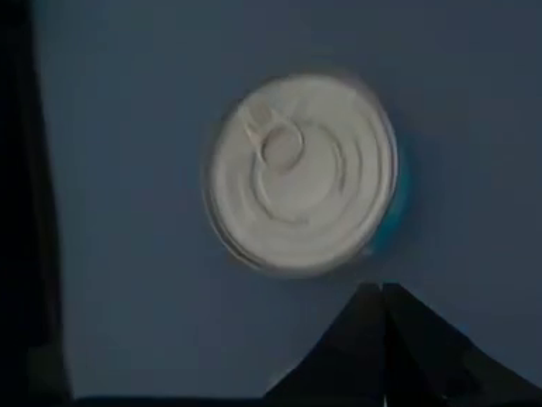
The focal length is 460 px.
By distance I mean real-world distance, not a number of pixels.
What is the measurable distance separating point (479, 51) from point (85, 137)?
0.223 metres

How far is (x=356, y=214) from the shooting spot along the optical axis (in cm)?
17.5

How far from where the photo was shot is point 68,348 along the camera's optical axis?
273mm

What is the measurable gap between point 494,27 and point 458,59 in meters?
0.020

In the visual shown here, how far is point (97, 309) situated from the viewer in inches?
10.53

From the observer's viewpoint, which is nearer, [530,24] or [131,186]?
[530,24]

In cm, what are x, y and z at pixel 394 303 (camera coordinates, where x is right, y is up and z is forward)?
(2.4, -1.9, 8.6)

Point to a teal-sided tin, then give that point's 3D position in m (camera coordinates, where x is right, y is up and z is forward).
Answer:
[303,175], at (0.013, 0.011, 0.183)

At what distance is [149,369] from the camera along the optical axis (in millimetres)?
246

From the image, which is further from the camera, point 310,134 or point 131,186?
point 131,186

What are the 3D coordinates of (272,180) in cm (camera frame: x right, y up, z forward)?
(0.1, 0.9, 18.9)

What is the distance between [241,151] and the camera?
19.8cm

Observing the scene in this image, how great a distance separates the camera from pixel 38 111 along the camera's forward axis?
311 mm

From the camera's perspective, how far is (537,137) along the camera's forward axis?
17.3 centimetres

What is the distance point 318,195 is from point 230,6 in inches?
5.12

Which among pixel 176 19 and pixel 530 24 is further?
pixel 176 19

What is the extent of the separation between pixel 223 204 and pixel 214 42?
102 millimetres

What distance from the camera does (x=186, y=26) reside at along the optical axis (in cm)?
26.3
